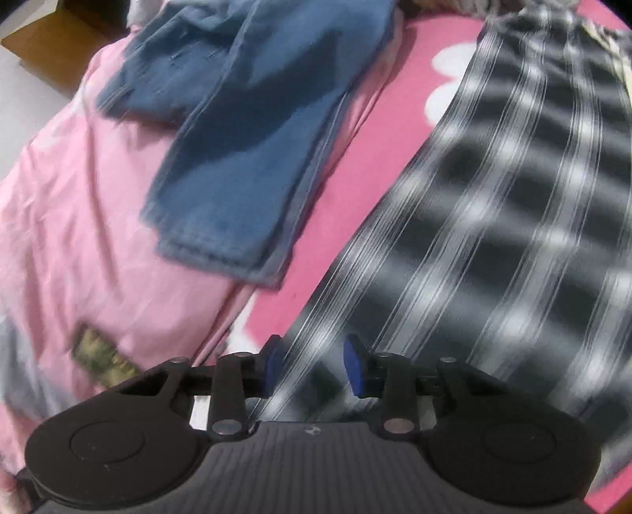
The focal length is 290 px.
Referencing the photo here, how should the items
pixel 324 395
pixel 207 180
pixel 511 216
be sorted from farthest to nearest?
pixel 207 180
pixel 324 395
pixel 511 216

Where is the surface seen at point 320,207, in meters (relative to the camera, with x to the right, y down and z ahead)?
(0.005, -0.059, 0.266)

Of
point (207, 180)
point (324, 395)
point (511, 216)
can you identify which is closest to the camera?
point (511, 216)

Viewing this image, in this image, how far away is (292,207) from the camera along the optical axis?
0.847 ft

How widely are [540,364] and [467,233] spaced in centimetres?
9.3

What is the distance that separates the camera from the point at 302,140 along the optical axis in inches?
9.98

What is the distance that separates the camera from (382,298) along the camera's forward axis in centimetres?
19.0

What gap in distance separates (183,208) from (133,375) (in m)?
0.210

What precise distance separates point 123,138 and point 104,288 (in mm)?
180

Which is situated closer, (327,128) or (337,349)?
(337,349)

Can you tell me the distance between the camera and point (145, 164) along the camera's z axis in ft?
0.869

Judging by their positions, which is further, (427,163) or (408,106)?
(408,106)

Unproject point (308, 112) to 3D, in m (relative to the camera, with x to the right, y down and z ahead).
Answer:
(-0.006, -0.154, 0.254)

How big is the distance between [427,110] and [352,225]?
13.8cm

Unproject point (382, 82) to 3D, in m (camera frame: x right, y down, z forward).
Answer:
(0.077, -0.217, 0.279)

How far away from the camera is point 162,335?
0.261m

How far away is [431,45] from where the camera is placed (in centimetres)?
27.1

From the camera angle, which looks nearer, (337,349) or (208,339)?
(337,349)

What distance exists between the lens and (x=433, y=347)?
0.160m

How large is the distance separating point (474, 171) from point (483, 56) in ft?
0.474

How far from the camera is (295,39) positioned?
21.5 centimetres

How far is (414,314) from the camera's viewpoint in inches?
6.84

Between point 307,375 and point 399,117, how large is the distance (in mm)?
247
